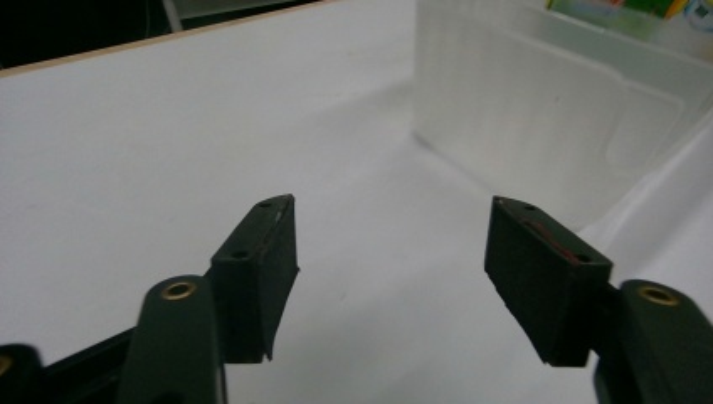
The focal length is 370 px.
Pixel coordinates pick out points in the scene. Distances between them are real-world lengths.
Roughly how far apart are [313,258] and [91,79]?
26.0cm

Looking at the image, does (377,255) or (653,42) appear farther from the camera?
(653,42)

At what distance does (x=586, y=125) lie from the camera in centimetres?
16.0

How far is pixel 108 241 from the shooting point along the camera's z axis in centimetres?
18.8

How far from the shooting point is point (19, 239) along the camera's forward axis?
7.35 inches

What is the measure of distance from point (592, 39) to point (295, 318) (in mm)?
249

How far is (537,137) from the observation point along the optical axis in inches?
7.11

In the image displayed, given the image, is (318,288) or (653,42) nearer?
(318,288)

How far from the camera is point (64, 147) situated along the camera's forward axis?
0.238 m

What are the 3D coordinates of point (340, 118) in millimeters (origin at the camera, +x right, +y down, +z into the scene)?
(-12, -61, 268)

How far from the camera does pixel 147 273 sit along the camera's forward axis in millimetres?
176

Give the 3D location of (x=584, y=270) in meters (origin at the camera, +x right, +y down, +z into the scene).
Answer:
(0.044, 0.013, 0.070)

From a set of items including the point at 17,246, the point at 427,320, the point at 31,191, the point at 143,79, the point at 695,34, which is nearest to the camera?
the point at 427,320

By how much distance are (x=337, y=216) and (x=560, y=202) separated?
11.8 cm

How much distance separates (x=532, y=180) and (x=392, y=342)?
114mm

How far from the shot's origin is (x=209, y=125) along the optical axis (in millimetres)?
258

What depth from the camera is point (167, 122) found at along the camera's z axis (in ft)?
0.852

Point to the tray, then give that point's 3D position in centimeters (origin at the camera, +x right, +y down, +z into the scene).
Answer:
(547, 108), at (8.9, -4.4, 17.0)
